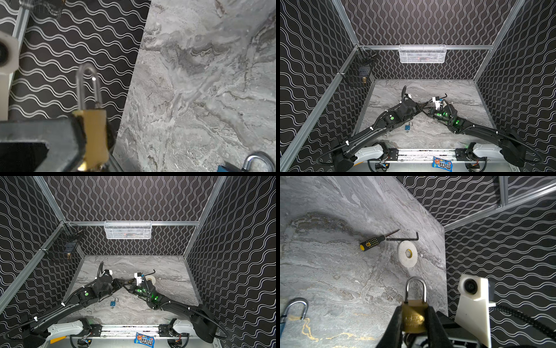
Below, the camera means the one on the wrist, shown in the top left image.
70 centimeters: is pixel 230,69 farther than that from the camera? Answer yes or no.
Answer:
no
